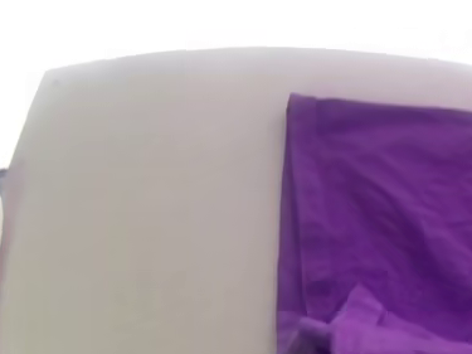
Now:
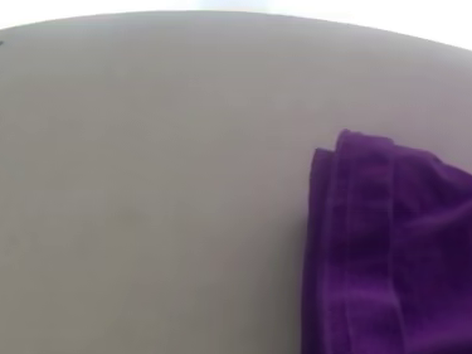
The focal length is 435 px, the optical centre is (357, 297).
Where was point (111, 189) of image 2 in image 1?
[168, 196]
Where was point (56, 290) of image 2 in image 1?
[146, 256]
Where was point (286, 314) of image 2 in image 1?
[268, 259]
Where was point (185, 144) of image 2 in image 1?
[207, 163]
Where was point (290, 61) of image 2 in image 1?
[268, 90]
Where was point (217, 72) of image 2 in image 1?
[221, 106]
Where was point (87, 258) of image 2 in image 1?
[161, 237]
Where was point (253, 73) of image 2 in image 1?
[245, 104]
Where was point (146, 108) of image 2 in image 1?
[180, 139]
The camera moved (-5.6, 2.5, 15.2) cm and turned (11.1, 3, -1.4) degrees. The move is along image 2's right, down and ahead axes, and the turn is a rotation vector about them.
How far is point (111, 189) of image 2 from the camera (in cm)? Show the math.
In image 1: (168, 196)
Lens distortion: too large to triangulate
Estimated depth ~ 16.8 cm
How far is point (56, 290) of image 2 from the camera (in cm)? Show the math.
In image 1: (146, 256)
Lens distortion: too large to triangulate
Estimated depth ~ 14.2 cm
